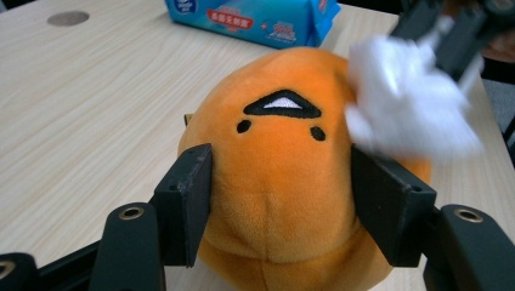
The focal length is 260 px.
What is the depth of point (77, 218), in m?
0.165
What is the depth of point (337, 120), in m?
0.089
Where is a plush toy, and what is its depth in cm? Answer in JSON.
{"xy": [287, 240], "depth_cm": 7.9}
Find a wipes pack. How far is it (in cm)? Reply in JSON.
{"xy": [281, 24], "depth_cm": 29.6}
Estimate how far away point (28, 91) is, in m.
0.244
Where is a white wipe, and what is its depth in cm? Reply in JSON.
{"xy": [406, 121], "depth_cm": 8.0}
